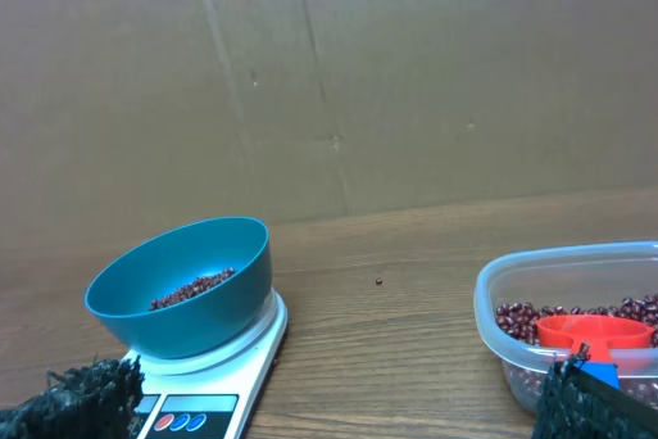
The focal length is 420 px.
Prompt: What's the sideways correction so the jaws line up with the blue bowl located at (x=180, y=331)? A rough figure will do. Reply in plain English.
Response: 0.13 m to the left, more or less.

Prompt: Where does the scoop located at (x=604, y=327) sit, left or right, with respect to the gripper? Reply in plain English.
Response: My answer: right.

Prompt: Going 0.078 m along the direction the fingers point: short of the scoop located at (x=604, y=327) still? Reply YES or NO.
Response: YES.

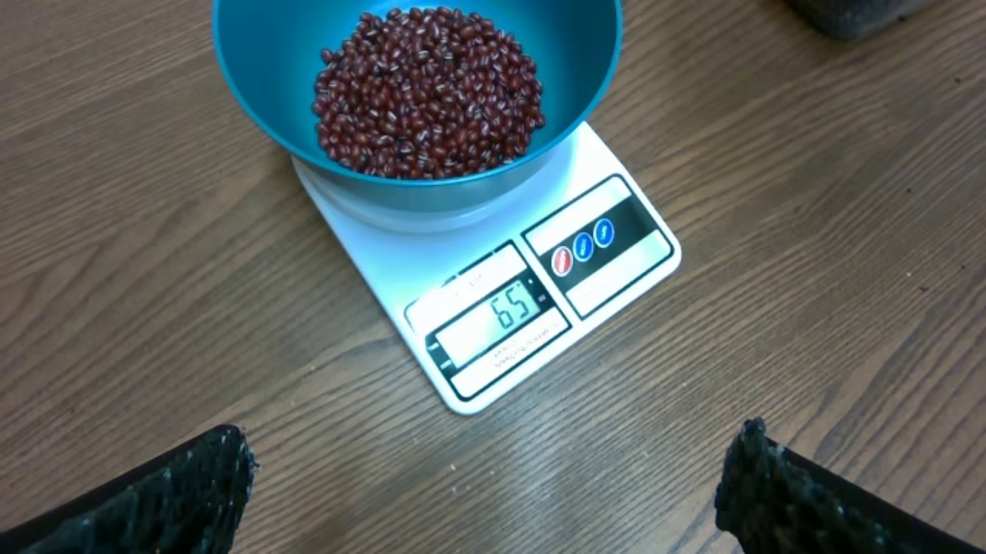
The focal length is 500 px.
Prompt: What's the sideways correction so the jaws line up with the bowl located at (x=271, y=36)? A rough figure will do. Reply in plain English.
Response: 0.10 m to the left, more or less.

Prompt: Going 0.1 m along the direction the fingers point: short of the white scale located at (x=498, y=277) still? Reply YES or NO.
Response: YES.

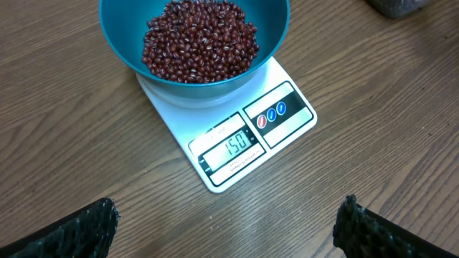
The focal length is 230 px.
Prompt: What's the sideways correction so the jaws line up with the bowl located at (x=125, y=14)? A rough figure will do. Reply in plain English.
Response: 0.10 m to the left, more or less.

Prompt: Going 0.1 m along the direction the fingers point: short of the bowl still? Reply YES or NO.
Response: YES.

